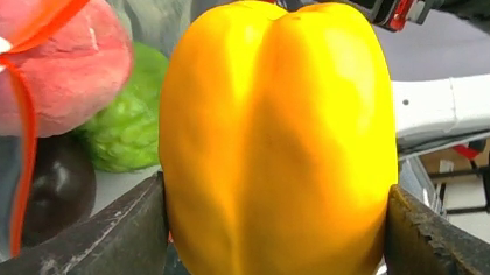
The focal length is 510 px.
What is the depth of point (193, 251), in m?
0.130
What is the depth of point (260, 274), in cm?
12.8
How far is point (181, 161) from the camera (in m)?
0.125
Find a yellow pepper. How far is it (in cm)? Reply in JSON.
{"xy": [278, 139], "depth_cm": 11.8}
